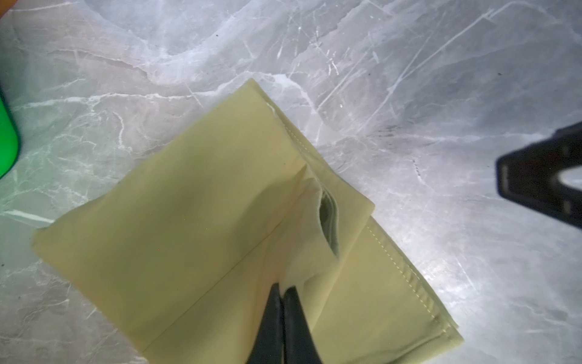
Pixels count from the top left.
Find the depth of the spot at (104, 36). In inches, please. 9.2 in
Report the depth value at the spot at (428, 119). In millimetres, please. 163 mm
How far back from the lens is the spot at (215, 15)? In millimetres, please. 210 mm
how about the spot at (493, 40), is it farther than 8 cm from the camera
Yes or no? yes
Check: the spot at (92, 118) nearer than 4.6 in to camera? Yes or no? no
